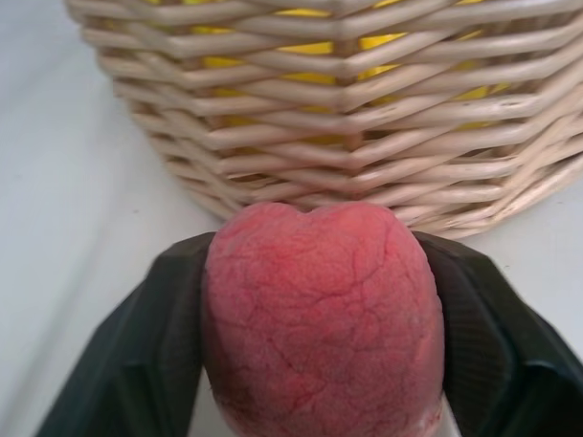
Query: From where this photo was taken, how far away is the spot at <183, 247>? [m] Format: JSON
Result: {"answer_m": 0.079}
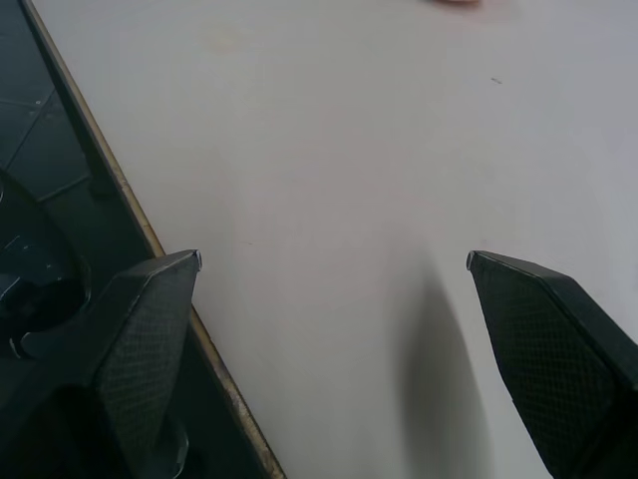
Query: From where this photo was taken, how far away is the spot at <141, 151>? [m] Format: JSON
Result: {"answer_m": 0.133}
